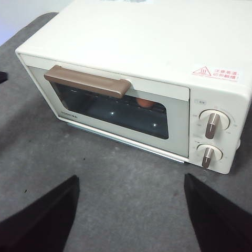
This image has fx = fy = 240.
Prompt: Is the small reddish-brown egg near <144, 102> to the gripper's left or to its right?
Response: right

Prompt: Would the tool's pointing direction hit within 30 millimeters of the cream boxy TOSHIBA toaster oven near <132, 58>?
Response: no

Prompt: Camera distance of the small reddish-brown egg near <144, 102> (mm)?
Response: 359 millimeters

